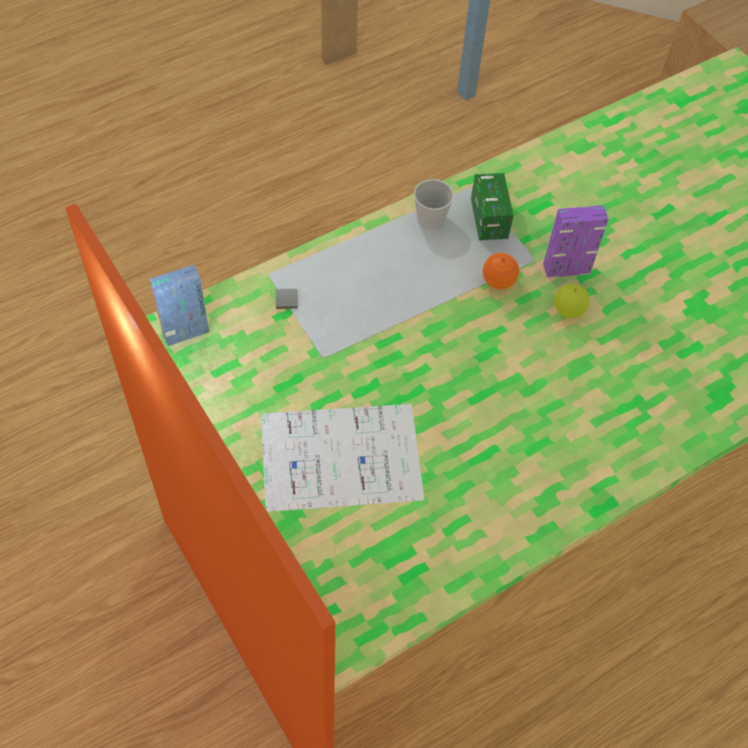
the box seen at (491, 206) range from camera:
2.28 m
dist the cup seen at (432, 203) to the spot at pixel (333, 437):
0.62 m
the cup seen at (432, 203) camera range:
2.36 m
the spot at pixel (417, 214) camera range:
2.33 m
